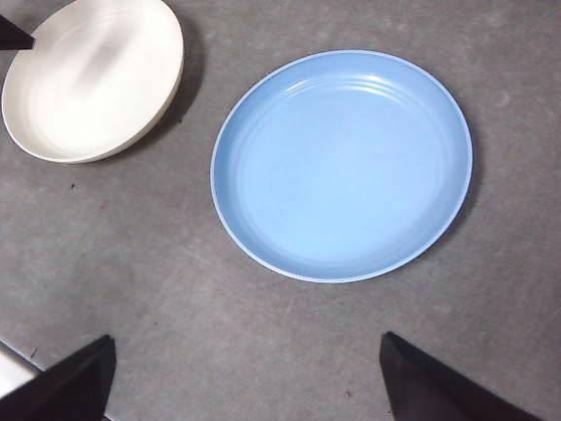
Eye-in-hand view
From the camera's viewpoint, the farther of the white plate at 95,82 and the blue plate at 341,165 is the white plate.
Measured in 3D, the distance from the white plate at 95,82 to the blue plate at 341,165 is 0.275 m.
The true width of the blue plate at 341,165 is 0.197 m.
